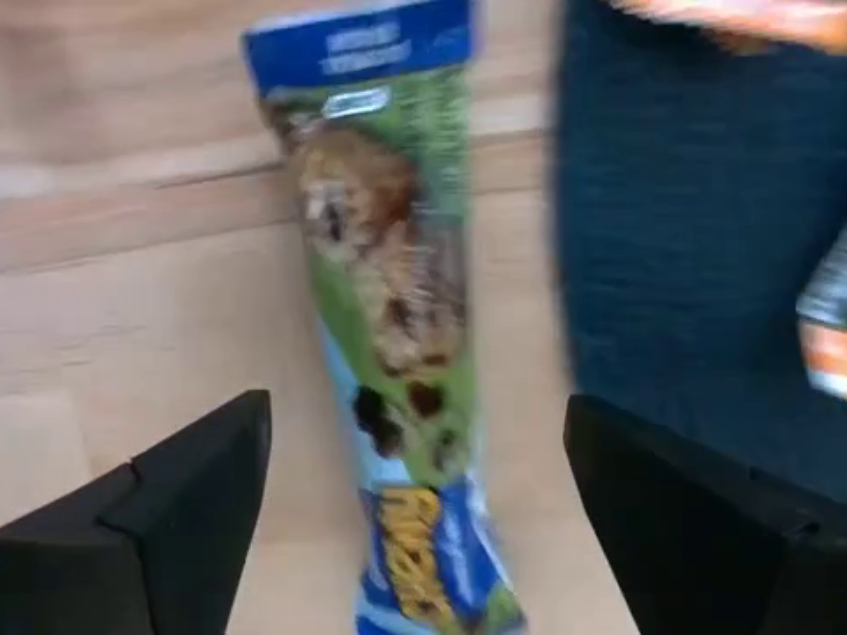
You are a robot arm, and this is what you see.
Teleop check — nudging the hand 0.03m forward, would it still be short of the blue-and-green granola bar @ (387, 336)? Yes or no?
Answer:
No.
